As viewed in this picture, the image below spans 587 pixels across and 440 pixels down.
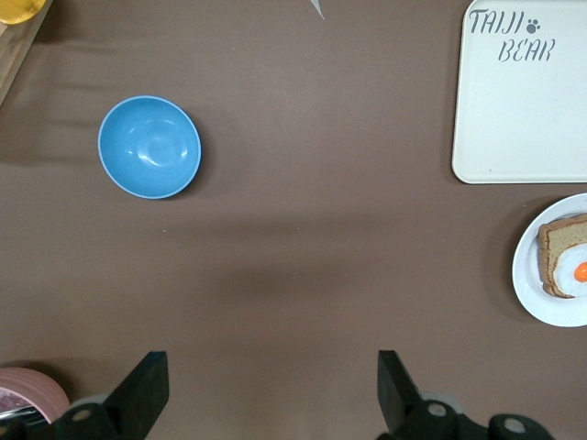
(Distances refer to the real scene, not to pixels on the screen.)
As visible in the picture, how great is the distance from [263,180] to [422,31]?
12.19 inches

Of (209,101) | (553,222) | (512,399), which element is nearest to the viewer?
(209,101)

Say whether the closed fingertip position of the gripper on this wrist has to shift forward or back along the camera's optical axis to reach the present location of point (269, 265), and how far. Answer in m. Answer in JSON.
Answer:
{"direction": "forward", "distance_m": 0.399}

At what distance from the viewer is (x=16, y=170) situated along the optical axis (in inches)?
20.27

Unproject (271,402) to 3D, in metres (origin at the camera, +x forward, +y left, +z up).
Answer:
(0.617, 0.043, -0.312)

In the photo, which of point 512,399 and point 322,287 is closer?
point 322,287

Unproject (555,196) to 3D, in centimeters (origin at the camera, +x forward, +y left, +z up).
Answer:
(56.1, -41.3, 4.4)

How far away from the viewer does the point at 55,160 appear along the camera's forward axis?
51.5 cm

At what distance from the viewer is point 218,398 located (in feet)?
2.001

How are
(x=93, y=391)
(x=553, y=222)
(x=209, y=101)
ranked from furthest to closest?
(x=93, y=391)
(x=553, y=222)
(x=209, y=101)

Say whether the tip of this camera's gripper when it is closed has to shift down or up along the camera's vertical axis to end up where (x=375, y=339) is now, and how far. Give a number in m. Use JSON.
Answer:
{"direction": "down", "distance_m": 0.133}

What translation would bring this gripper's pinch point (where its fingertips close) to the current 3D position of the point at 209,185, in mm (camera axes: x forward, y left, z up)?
(368, 120, 120)

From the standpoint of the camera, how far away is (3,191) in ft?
1.707

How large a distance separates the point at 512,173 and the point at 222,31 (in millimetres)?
481

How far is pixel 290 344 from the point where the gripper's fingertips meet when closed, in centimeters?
45.2

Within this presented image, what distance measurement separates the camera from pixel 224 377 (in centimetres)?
60.2

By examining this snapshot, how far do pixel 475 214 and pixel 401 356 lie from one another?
0.267m

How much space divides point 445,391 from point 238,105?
596 millimetres

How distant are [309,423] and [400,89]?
577mm

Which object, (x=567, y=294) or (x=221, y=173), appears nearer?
(x=221, y=173)

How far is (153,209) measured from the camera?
53.6cm

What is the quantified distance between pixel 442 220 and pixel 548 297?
0.225 metres

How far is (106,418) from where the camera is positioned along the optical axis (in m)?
0.102

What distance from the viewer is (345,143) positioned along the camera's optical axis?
528 millimetres

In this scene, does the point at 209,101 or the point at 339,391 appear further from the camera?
the point at 339,391

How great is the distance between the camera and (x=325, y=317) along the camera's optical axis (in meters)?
0.587

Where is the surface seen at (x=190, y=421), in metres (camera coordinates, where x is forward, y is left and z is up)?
(0.617, 0.186, -0.345)
